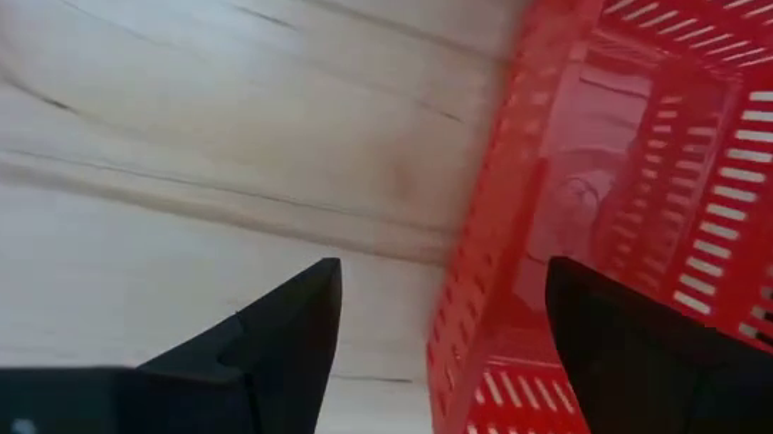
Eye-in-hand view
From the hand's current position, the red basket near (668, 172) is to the right.
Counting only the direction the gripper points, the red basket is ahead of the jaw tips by 8 centimeters.
